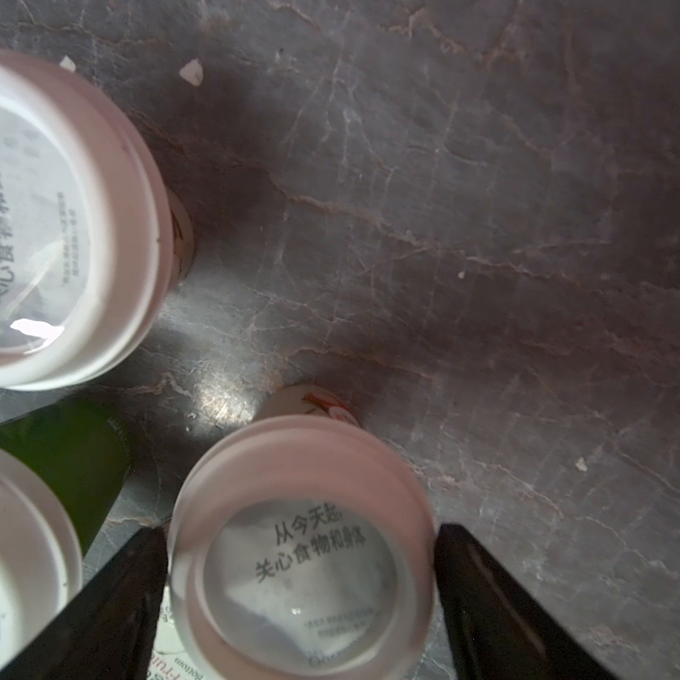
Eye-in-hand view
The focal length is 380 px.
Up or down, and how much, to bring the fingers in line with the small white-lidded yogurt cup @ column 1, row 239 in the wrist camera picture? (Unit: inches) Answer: The small white-lidded yogurt cup @ column 1, row 239 is 2.6 inches up.
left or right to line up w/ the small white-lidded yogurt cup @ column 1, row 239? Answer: Left.
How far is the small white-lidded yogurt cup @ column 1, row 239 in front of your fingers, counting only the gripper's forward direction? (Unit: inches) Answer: 1.2 inches forward.
